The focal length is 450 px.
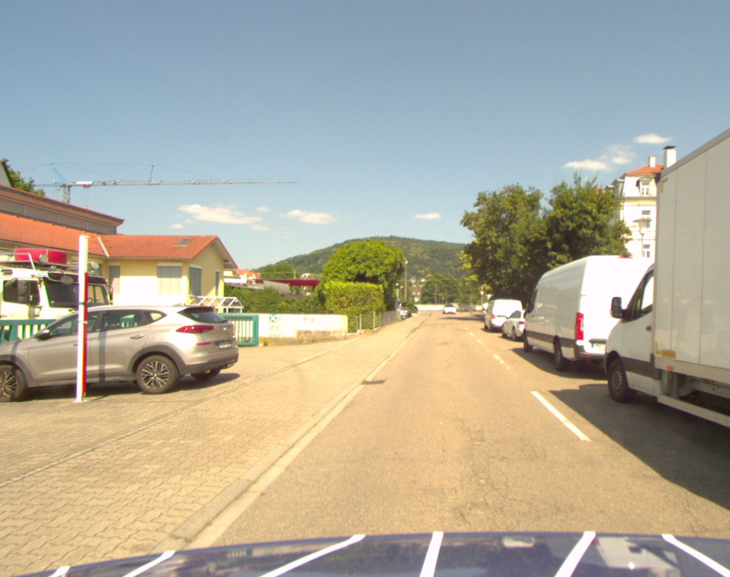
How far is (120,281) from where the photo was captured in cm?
3754

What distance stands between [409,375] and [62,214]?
37.1m

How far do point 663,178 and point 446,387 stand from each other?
556 cm

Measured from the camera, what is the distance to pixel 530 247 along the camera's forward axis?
2609 cm

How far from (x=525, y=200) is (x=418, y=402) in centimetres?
3784

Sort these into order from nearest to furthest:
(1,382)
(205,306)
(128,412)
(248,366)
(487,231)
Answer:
1. (128,412)
2. (1,382)
3. (248,366)
4. (205,306)
5. (487,231)

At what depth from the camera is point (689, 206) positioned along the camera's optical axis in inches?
174

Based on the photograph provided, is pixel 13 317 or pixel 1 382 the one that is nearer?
pixel 1 382

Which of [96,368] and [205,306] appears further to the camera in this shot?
[205,306]

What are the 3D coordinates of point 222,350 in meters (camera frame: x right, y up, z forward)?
(-2.65, -1.22, 9.25)

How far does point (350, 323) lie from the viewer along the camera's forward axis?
25899 mm

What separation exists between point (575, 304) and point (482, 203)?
120 feet

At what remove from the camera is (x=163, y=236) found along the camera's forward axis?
40.2 m

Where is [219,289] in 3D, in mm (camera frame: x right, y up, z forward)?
(-12106, -173, 41756)

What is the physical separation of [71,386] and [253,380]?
317cm

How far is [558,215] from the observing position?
24.2 metres

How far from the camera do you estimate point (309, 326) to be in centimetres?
2192

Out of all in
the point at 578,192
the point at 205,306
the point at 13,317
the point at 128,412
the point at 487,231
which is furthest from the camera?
the point at 487,231

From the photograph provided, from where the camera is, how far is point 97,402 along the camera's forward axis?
9.15 meters

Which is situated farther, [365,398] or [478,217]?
[478,217]

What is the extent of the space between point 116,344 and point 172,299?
2997cm

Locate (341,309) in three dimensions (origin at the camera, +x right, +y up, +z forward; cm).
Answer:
(-109, -123, 2619)

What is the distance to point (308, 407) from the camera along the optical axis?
7611 millimetres
